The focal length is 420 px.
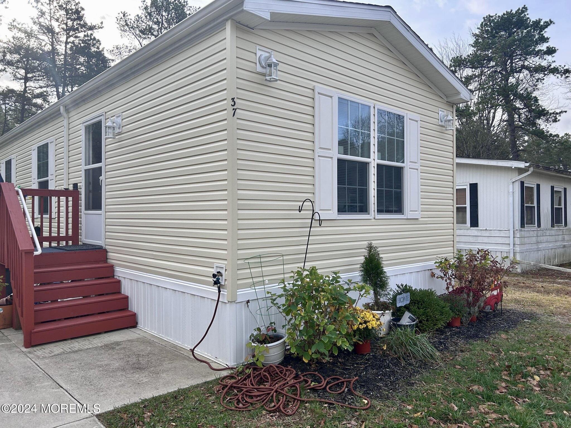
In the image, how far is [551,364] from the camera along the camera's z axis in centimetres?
423

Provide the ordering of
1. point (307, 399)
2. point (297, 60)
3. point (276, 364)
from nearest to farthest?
1. point (307, 399)
2. point (276, 364)
3. point (297, 60)

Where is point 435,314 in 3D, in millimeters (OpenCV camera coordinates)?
(1884, 1260, 5273)

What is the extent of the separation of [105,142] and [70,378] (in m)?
3.79

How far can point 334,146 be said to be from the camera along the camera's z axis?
17.0 feet

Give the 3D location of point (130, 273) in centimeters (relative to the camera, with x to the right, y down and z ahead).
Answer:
(-214, 82, 577)

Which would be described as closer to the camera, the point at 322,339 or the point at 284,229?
the point at 322,339

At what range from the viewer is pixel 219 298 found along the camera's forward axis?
13.7 feet

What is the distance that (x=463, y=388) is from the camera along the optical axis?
12.0 feet

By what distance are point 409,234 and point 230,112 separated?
3577 millimetres

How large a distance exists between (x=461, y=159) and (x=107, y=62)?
17934 millimetres

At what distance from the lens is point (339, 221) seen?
528cm

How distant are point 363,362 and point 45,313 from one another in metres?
3.74

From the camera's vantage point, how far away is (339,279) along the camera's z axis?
4.37 metres

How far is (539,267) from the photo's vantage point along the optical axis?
1206cm

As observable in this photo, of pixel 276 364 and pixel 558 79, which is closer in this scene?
pixel 276 364

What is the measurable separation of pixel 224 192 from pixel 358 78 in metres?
2.70

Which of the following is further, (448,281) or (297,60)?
(448,281)

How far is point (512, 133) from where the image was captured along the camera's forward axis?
20.4 m

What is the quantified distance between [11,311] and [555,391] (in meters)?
6.33

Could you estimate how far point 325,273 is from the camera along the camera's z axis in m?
5.13

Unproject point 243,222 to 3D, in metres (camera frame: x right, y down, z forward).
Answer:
(-0.42, 0.08, 4.22)

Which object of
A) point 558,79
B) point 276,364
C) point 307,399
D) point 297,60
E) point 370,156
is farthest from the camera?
point 558,79
